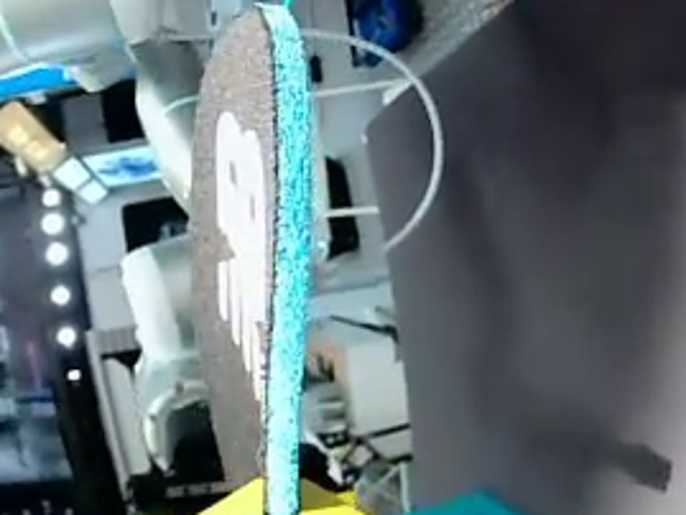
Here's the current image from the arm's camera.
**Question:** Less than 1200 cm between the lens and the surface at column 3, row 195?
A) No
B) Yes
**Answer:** B)

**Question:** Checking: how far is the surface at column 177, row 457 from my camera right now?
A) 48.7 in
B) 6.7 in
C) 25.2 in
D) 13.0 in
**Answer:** D)

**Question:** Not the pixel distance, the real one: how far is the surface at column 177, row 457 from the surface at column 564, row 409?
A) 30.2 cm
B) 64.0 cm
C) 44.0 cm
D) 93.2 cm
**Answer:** C)

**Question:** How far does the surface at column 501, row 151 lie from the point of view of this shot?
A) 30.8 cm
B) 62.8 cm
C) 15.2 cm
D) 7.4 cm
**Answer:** B)

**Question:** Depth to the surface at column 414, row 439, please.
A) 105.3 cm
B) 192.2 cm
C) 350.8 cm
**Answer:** A)

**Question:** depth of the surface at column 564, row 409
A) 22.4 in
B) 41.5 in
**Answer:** A)

